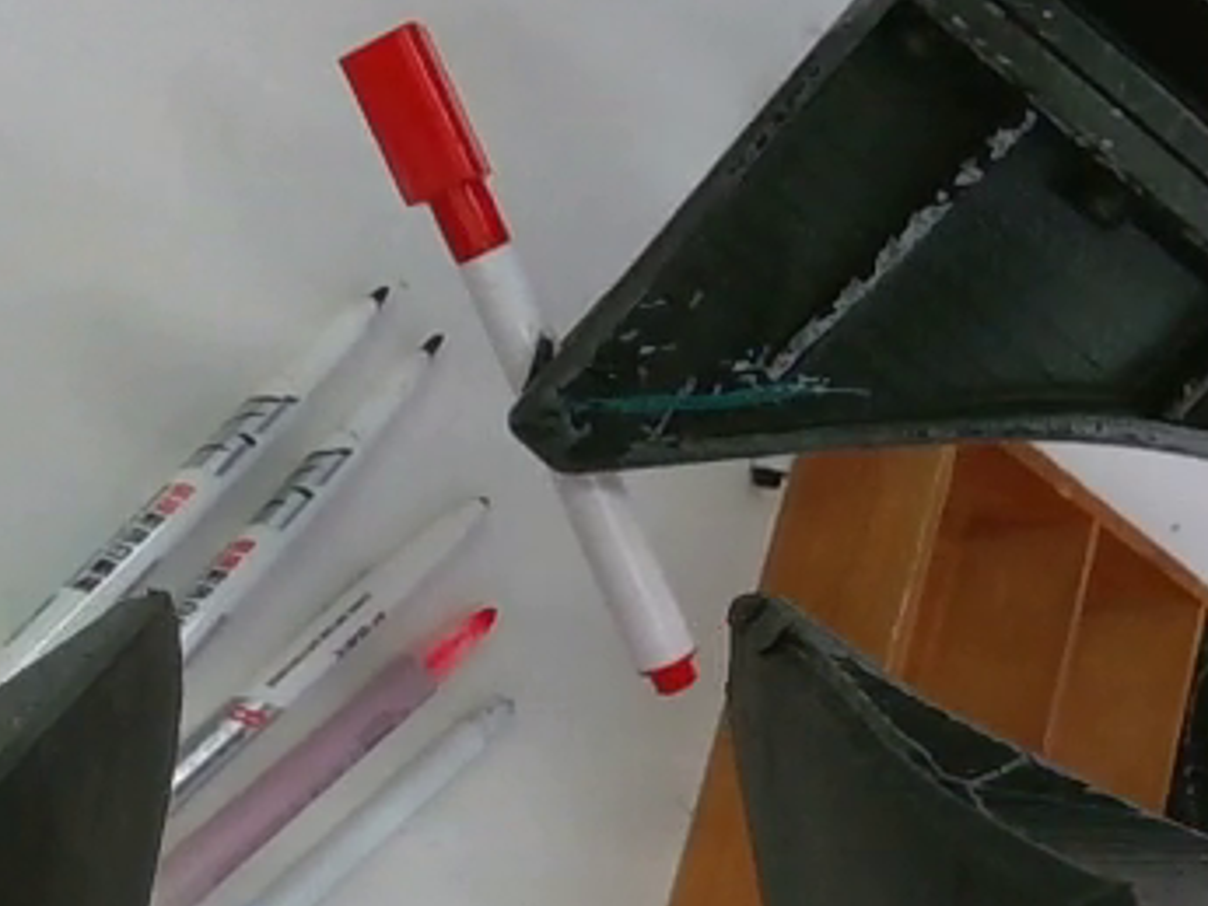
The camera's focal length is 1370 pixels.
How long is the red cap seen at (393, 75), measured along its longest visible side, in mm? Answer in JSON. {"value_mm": 33}
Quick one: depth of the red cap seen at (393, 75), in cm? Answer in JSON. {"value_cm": 18.8}
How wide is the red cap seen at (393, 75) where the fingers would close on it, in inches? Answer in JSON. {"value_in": 0.5}
